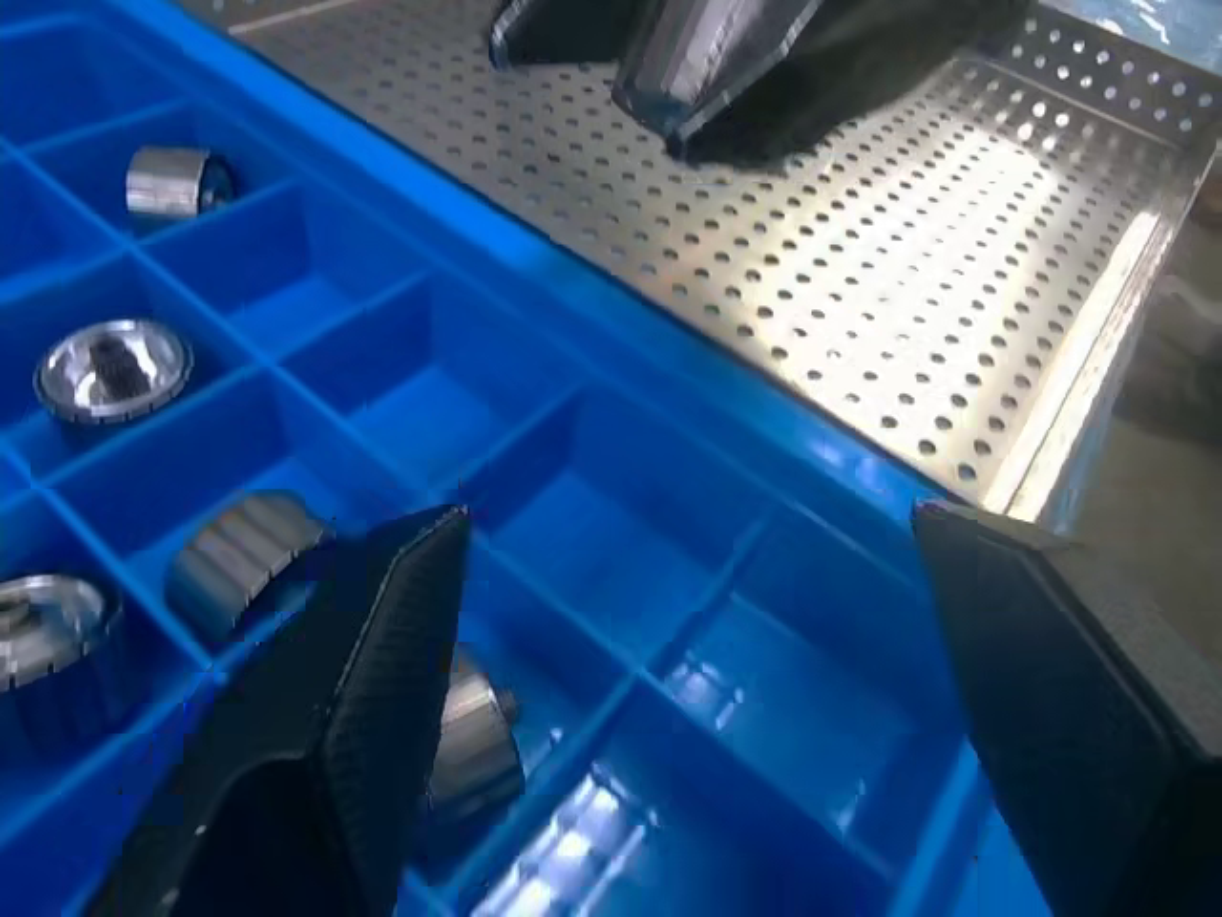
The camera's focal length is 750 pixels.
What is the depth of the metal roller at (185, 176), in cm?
21.8
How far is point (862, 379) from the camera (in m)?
0.268
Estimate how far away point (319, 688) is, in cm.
6.2
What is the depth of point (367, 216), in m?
0.205
